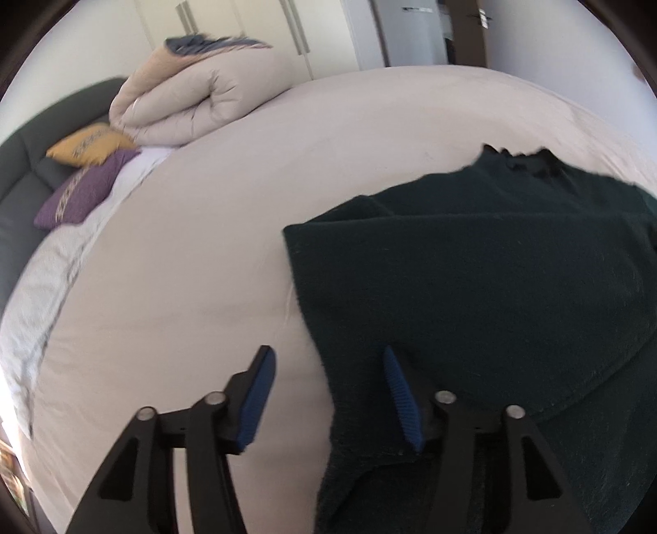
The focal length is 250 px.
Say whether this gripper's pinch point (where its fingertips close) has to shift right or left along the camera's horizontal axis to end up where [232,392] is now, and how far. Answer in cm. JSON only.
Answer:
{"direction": "left", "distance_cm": 3.3}

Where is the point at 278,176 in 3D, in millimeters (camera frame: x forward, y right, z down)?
(253, -52, -115)

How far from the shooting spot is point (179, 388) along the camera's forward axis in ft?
0.412

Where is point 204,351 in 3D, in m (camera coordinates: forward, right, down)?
(0.138, -0.075, 0.043)

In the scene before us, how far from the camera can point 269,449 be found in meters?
0.096

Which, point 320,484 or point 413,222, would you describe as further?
point 413,222

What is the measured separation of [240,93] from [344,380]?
774 mm

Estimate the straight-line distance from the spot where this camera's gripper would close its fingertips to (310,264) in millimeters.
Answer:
47

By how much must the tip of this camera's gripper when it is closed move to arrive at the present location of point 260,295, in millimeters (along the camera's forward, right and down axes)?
(23, -41, -27)

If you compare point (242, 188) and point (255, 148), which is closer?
point (242, 188)

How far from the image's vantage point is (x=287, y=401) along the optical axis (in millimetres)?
109

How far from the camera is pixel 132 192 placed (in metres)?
0.496

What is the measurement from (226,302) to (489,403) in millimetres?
159

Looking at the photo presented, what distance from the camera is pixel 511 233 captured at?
0.388 ft

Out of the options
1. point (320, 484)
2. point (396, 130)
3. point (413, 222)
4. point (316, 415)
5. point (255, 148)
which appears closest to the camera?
point (320, 484)

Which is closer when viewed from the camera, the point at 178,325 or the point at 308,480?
the point at 308,480

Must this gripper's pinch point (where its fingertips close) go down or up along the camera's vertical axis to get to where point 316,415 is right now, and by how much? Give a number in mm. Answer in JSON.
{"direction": "down", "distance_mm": 25}

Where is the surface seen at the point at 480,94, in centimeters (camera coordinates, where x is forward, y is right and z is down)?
(36.7, 34.6, -42.1)

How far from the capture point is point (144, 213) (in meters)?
0.336

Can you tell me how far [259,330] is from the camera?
0.453 ft

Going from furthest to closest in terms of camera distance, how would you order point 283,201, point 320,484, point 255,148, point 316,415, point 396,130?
point 255,148 → point 396,130 → point 283,201 → point 316,415 → point 320,484

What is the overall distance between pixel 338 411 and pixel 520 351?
87mm

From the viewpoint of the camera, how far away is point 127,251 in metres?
0.270

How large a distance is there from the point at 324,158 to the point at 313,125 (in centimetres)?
15.5

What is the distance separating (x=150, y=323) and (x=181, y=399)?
82 mm

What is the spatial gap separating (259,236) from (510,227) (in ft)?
0.585

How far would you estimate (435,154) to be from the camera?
0.215m
